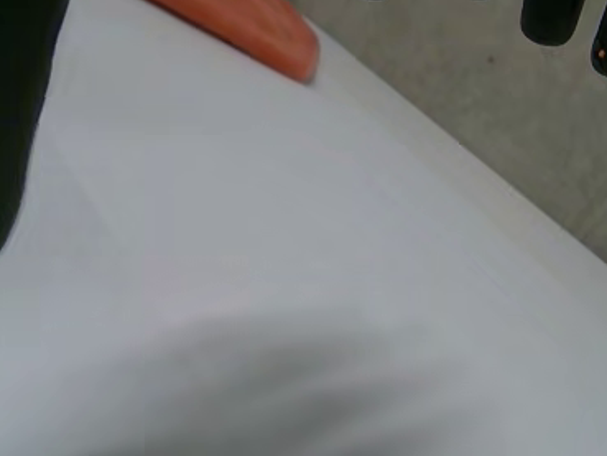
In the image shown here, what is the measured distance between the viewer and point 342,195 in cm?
42.6

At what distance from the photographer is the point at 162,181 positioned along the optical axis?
1.068ft

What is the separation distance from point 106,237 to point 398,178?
0.980ft

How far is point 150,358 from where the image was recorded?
0.225 meters

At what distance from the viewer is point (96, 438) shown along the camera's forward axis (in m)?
0.189

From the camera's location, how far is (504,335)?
1.222ft

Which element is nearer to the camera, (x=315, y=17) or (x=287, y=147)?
(x=287, y=147)

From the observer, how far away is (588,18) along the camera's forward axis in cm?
66.8

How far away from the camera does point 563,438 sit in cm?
31.0

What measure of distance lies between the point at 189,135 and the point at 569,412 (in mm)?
262

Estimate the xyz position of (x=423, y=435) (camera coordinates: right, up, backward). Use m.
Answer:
(0.049, -0.084, -0.261)

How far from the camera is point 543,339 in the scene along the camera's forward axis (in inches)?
15.63

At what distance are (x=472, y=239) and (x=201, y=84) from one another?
23.0cm

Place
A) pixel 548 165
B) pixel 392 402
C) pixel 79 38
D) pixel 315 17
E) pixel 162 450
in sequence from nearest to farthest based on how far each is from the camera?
pixel 162 450 → pixel 392 402 → pixel 79 38 → pixel 548 165 → pixel 315 17

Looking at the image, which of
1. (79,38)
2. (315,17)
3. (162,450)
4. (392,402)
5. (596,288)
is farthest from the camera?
(315,17)

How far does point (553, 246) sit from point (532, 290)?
0.160 meters

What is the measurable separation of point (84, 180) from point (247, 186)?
9.9 cm

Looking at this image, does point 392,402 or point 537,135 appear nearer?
point 392,402

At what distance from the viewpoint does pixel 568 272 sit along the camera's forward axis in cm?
55.0

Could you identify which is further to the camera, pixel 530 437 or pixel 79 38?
pixel 79 38

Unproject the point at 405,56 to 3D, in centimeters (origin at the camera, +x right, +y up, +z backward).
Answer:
(13.3, 22.2, -83.1)

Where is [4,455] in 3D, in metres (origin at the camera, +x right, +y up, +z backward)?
(-0.077, -0.059, -0.172)

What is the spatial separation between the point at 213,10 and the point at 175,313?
15.21 inches
